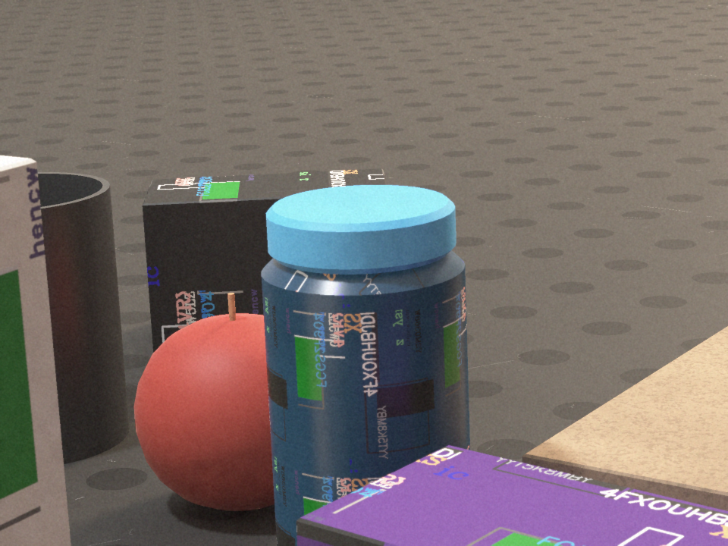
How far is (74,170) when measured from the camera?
1341 mm

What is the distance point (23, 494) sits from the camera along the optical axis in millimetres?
398

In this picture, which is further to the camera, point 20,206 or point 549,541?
point 549,541

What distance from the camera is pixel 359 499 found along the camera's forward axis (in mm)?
468

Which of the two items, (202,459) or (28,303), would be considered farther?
(202,459)

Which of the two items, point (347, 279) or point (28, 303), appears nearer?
point (28, 303)

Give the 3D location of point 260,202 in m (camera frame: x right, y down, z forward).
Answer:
(-0.050, -0.034, 0.857)

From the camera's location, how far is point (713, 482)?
1.761ft

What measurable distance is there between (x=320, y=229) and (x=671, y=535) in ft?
0.45

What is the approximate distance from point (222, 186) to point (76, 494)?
23.4 centimetres

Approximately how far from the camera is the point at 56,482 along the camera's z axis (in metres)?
0.41

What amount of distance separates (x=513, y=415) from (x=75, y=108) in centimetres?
94.9

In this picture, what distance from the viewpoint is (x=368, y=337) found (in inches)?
20.07

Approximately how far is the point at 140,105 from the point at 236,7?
80.5 centimetres

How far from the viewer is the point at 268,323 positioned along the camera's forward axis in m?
0.53

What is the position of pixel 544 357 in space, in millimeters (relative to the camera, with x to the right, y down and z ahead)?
(85, 40, 842)

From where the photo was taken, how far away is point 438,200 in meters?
0.53
